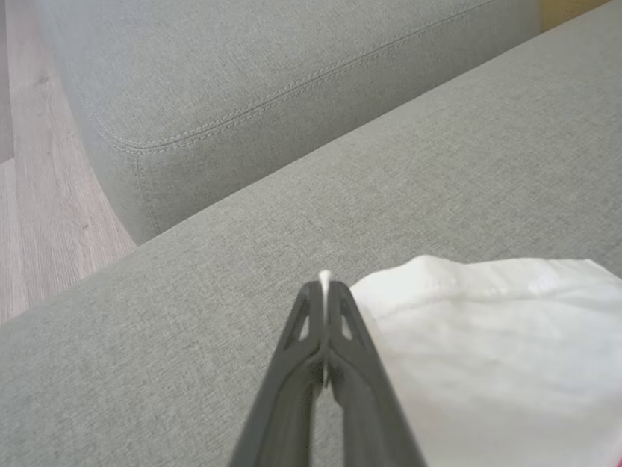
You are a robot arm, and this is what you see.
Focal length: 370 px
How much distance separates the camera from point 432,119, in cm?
Looks like 23.7 centimeters.
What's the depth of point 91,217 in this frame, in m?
0.755 meters, roughly.
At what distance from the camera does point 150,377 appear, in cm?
About 15.8 centimeters from the camera.
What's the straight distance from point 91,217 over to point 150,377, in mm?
It's about 712 millimeters.
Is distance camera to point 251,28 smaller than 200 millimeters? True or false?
false
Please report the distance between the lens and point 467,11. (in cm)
Around 39.8 centimeters.
